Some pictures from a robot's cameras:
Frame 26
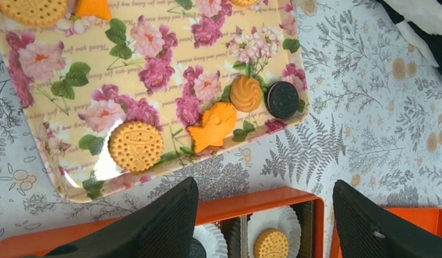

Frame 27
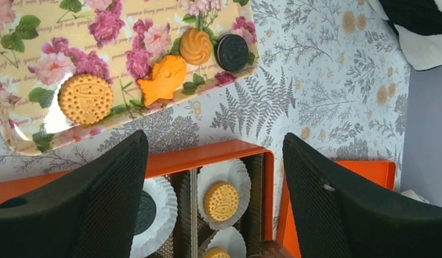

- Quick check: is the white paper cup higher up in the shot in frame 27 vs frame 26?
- Yes.
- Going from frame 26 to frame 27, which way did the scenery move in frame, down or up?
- Up.
